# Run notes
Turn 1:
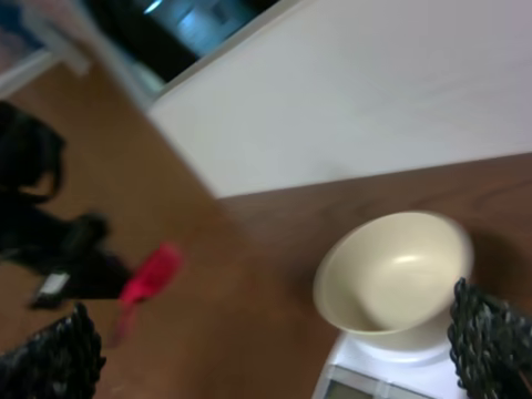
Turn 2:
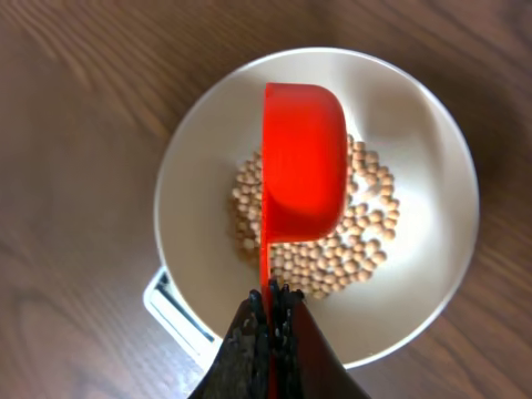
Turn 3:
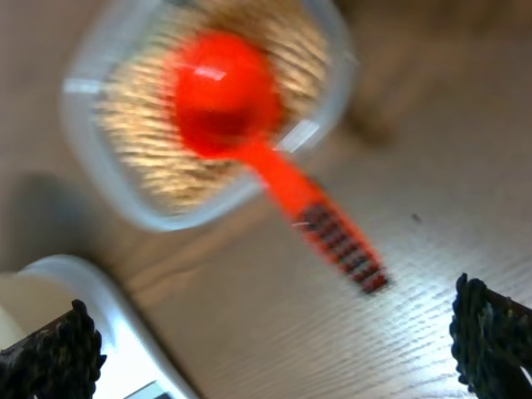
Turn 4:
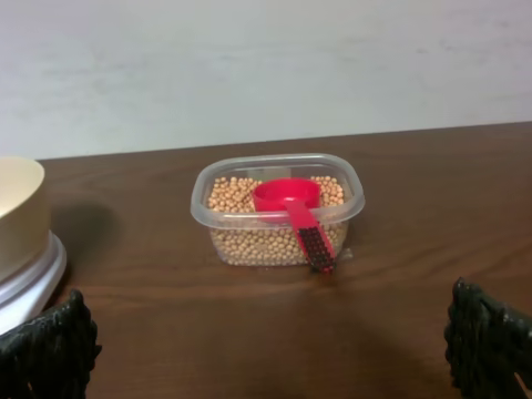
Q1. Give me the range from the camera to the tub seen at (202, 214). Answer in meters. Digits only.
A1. 0.314

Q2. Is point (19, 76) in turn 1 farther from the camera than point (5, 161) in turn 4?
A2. Yep

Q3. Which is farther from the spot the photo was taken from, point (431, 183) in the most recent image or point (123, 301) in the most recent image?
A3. point (431, 183) in the most recent image

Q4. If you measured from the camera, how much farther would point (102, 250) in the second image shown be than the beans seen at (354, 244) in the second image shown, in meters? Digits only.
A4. 0.108

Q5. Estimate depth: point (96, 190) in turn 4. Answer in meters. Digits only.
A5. 0.508

